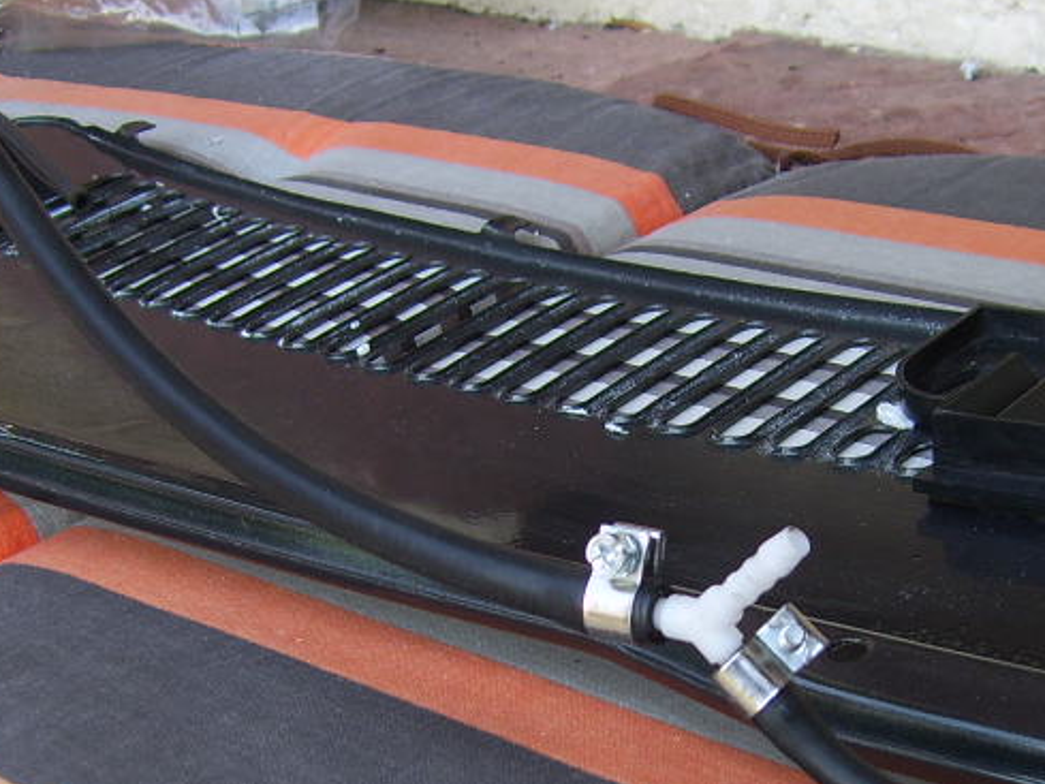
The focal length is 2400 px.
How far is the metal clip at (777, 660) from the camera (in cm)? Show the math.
Opposite edges: (728, 698), (810, 620)
Actual size: about 2.1 cm
Size in the image = sqrt((810 - 728)^2 + (698 - 620)^2) = 113 px
Depth = focal length * actual size / size in the image = 2400 * 2.1 / 113 = 44.6 cm
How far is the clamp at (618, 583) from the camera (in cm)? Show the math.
Opposite edges: (630, 524), (620, 640)
Actual size: about 2.2 cm
Size in the image = sqrt((630 - 620)^2 + (640 - 524)^2) = 116 px
Depth = focal length * actual size / size in the image = 2400 * 2.2 / 116 = 45.5 cm
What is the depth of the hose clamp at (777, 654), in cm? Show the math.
Opposite edges: (730, 699), (811, 620)
Actual size: about 2.1 cm
Size in the image = sqrt((811 - 730)^2 + (699 - 620)^2) = 113 px
Depth = focal length * actual size / size in the image = 2400 * 2.1 / 113 = 44.6 cm
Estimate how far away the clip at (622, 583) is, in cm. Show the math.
Opposite edges: (628, 523), (619, 640)
Actual size: about 2.1 cm
Size in the image = sqrt((628 - 619)^2 + (640 - 523)^2) = 117 px
Depth = focal length * actual size / size in the image = 2400 * 2.1 / 117 = 43.1 cm
